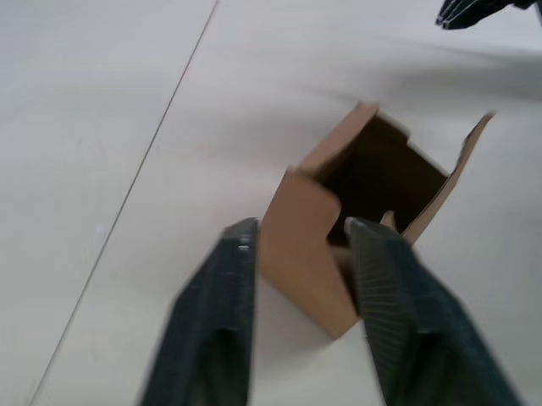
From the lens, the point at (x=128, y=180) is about 26.0 centimetres away.
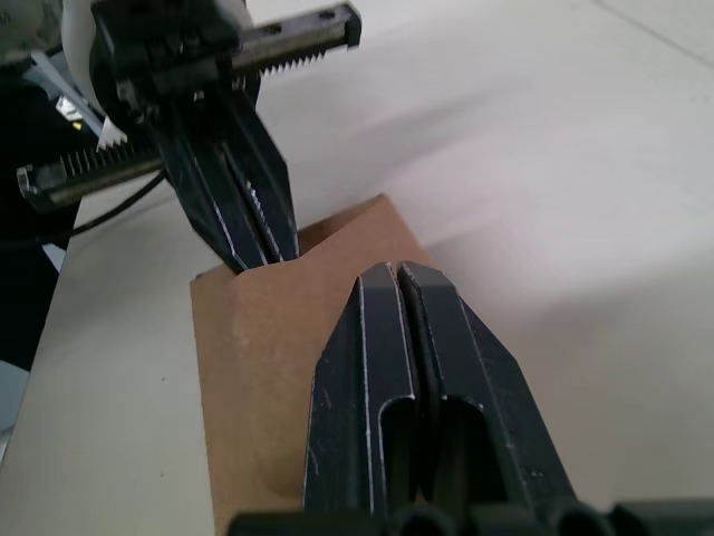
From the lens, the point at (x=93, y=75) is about 13.7 centimetres away.
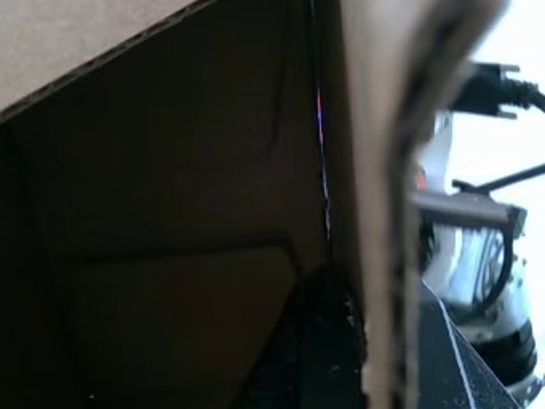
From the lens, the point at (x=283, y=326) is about 7.8 centimetres away.
